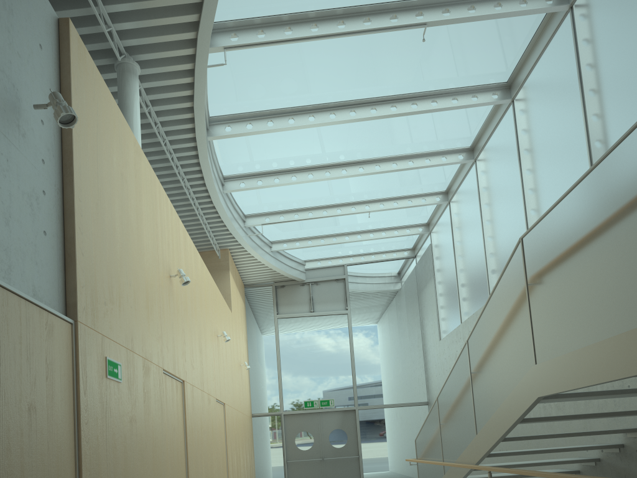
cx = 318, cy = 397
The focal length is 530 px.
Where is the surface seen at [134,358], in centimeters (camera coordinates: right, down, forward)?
(-153, -32, 439)

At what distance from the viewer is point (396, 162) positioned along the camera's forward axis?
9380mm

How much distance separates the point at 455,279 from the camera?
11.1 meters

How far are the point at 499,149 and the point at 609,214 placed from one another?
6235mm

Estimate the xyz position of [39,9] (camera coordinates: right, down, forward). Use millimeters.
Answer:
(-1715, -2385, 3248)

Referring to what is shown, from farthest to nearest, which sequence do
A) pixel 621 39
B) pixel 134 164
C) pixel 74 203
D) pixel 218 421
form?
1. pixel 218 421
2. pixel 621 39
3. pixel 134 164
4. pixel 74 203

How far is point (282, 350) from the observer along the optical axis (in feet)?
46.6

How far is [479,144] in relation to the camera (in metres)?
9.09

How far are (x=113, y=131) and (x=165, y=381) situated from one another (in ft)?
7.59

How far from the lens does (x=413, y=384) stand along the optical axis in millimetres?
14180

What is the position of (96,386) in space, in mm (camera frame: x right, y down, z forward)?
(-1491, -70, 3542)

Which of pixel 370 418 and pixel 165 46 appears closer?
pixel 165 46

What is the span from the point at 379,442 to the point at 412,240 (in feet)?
17.6

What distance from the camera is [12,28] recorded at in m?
2.90

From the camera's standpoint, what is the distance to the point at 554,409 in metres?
7.02

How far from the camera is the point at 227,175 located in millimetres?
9182

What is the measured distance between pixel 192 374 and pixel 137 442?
2.47 m

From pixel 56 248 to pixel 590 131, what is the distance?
18.5ft

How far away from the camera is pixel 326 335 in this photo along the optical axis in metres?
14.3

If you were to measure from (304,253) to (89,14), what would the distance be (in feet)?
29.7

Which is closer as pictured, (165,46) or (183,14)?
(183,14)

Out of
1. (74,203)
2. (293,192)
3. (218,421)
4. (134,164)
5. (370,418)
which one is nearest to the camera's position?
(74,203)

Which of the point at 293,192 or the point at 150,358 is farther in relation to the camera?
the point at 293,192
